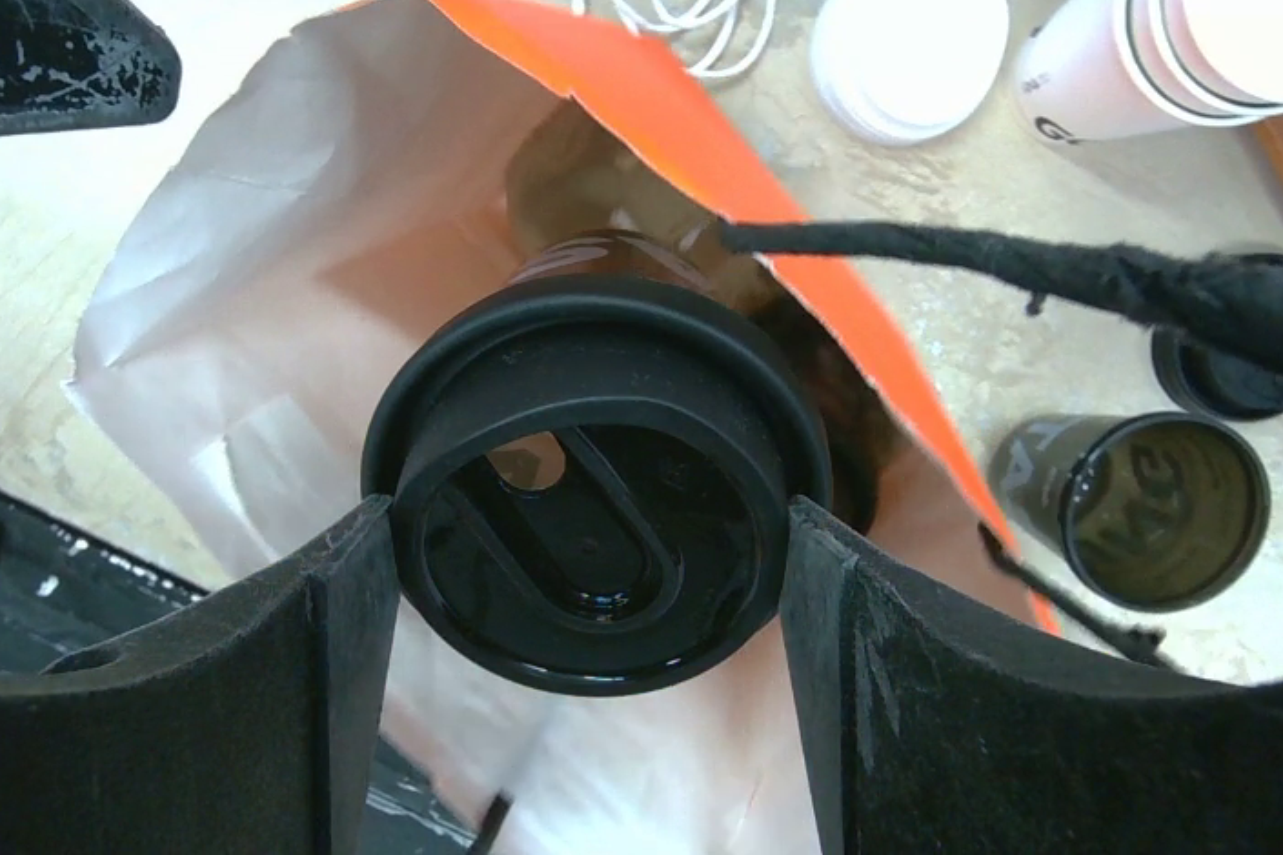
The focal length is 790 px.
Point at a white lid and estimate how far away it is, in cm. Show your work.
Location: (903, 51)
Opposite edges: (810, 63), (1001, 63)
Size in pixels = 1001 - 810 = 191 px
Real size ~ 9.1 cm
Depth = focal length * real size / size in pixels = 790 * 9.1 / 191 = 37.6 cm
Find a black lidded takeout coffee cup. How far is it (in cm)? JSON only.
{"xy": [594, 477], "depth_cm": 13.8}
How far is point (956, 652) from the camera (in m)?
0.076
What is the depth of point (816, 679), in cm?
12.3
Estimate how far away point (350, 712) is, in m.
0.113
